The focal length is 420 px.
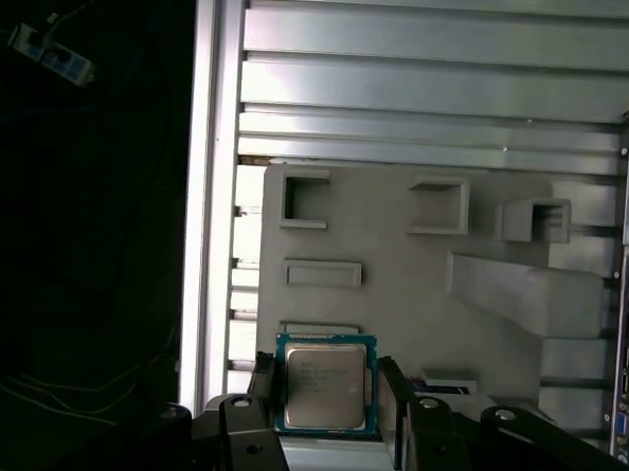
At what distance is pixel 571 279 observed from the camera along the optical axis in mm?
178

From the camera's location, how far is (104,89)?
1.148 metres

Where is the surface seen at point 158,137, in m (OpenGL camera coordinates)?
(-0.434, 0.273, -1.158)

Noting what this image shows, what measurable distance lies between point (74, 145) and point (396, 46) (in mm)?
1108

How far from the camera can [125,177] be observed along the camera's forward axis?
3.793 ft

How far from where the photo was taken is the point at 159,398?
1.165 metres

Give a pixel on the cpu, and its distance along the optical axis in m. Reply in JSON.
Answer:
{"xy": [326, 388], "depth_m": 0.154}

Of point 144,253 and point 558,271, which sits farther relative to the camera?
point 144,253

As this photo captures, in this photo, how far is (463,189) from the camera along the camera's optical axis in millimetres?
278

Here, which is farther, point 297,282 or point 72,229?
point 72,229

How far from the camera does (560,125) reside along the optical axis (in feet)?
1.060

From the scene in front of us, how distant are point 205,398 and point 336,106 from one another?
248 mm

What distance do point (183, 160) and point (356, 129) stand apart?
36.86 inches

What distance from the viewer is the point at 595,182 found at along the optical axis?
0.324 metres

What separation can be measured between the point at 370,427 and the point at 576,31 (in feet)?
1.096

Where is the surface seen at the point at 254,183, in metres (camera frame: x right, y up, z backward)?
(-0.046, 0.040, -0.322)

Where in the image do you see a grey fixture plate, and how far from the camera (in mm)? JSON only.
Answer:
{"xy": [395, 255], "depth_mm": 316}

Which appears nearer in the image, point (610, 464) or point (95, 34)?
point (610, 464)

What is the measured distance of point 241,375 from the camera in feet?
1.064
